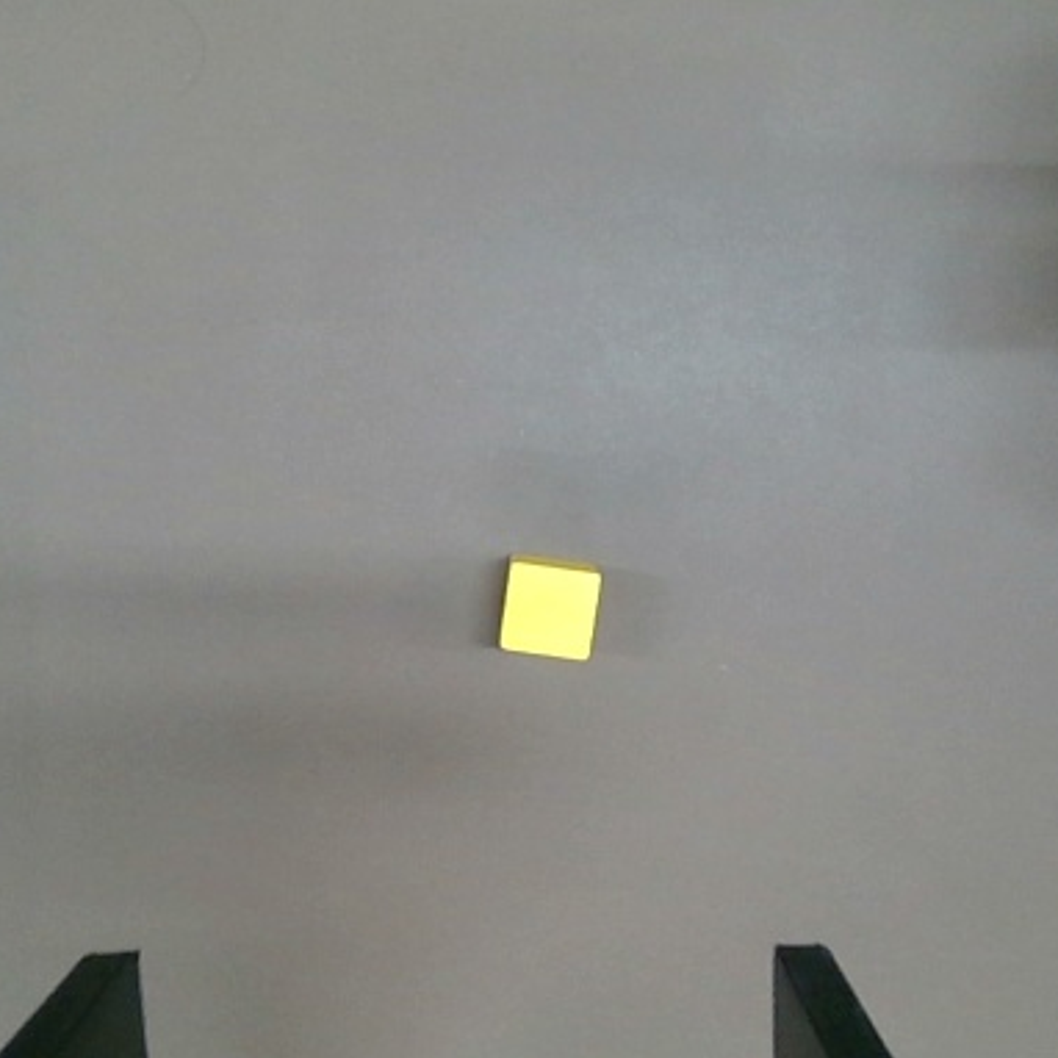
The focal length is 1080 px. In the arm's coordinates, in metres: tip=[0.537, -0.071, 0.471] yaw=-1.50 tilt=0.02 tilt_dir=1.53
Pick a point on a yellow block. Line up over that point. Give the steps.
Yellow block: pixel (552, 594)
Going straight down, the gripper lands at: (521, 597)
Error right in the image ≈ 0.017 m
Error up in the image ≈ 0.002 m
Image right, in the arm's axes = (cos(yaw), sin(yaw)) = (cos(-1.50), sin(-1.50)) = (0.071, -0.997)
Image up, in the arm's axes = (-sin(yaw), cos(yaw)) = (0.997, 0.071)
Move = error right · image right + error up · image up = 0.017 · (0.071, -0.997) + 0.002 · (0.997, 0.071) = (0.003, -0.017) m
Goal = tip + move = (0.537, -0.071) + (0.003, -0.017) = (0.540, -0.088) m
Length of the move = √(0.003² + (-0.017)²) = 0.017 m
Lined up to begin with (within 0.02 m)? 0.017 < 0.02, so yes
